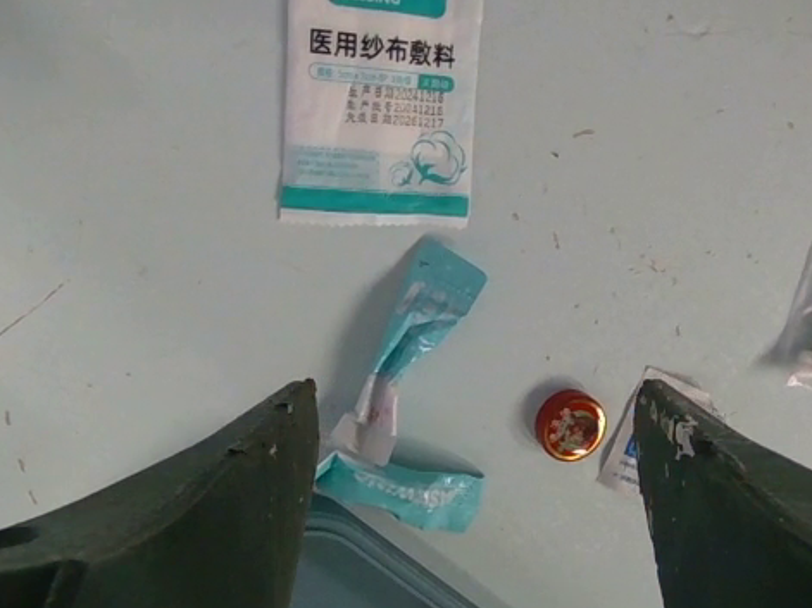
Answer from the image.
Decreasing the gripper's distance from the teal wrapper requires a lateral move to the left.
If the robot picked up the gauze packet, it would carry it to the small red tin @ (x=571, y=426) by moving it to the right in the frame.
